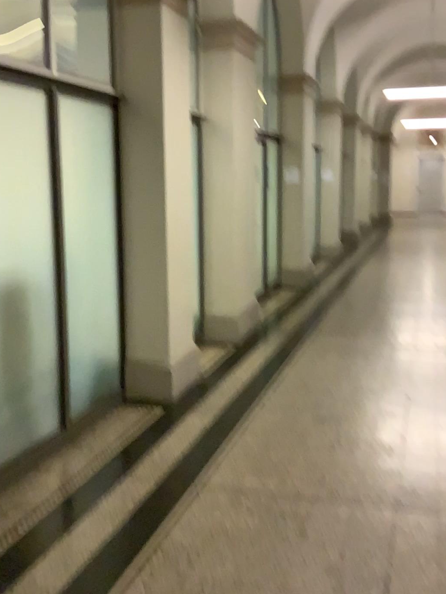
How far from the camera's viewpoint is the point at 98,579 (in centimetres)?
295

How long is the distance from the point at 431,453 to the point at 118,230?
256 centimetres

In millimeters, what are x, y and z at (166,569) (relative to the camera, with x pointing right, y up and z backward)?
(-238, -1157, -3011)

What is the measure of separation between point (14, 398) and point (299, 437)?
180 cm

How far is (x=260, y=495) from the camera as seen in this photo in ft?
12.1

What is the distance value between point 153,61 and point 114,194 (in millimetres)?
957

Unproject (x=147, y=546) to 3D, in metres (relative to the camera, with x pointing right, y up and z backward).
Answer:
(-0.34, -1.13, -3.20)

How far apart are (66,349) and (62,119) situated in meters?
1.38

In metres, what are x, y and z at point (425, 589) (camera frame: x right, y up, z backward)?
(0.82, -1.18, -2.82)

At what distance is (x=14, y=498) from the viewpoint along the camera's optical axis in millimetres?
3654

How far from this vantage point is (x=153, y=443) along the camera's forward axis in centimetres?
446

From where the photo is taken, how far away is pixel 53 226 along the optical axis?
4.02 m

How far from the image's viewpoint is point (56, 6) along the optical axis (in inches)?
154

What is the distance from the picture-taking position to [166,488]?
12.5ft

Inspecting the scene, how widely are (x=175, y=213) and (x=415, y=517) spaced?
2.64 m

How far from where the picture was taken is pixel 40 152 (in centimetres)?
385

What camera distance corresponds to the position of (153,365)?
16.6ft
